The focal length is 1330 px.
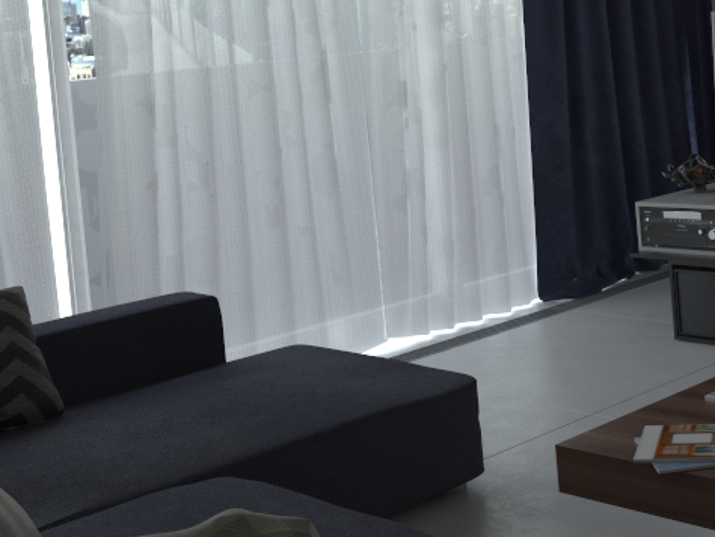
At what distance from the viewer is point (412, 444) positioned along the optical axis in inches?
136

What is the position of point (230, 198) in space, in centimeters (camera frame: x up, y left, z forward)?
(25, 45, 480)

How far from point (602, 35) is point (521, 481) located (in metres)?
2.84

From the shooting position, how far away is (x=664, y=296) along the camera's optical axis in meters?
5.70

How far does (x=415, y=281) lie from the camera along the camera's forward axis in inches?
212

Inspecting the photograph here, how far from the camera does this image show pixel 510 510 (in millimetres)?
3461

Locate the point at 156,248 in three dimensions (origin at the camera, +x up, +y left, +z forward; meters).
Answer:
(0.08, 0.66, 4.57)

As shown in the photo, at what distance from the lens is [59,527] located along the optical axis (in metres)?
2.83

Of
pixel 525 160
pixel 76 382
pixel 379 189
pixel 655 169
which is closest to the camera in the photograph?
pixel 76 382

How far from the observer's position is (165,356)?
397cm

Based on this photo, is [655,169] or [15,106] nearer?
[15,106]

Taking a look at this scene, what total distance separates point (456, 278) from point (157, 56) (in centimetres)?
163

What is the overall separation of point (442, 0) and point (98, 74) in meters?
1.53

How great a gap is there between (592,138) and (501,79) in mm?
598

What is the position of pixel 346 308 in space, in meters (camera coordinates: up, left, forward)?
(-0.15, 0.04, 5.14)

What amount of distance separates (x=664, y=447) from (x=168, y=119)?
2.44 m

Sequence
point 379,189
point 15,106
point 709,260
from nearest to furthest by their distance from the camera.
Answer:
point 15,106
point 709,260
point 379,189

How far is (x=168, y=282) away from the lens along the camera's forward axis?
15.3 ft

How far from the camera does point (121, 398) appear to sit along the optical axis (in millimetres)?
3710

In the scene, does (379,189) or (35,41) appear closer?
(35,41)

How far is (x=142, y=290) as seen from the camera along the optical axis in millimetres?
4594

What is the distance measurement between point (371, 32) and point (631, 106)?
153 cm

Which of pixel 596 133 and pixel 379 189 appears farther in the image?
pixel 596 133
